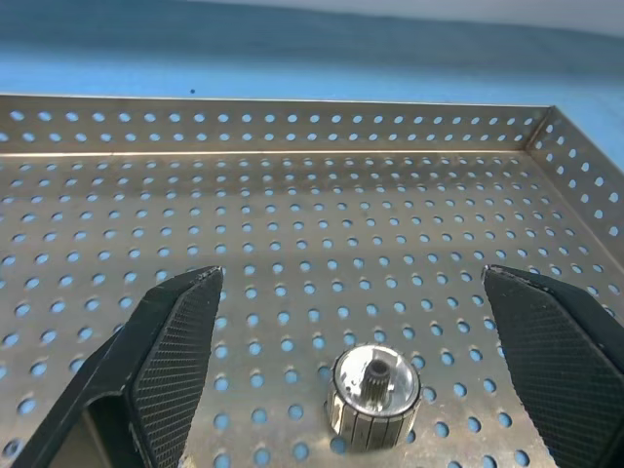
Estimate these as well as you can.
How much more distant than point (19,306) is point (600,230)? Answer: 7.5 centimetres
Would you say point (306,424) lies more than 34 centimetres from where the camera is? Write 1 for yes and 0 for no. Answer: 0
Please report the distance between the lens and point (65,201). Answer: 23.9 centimetres
What's the depth of point (323,299) in this frame? Answer: 21.0 centimetres
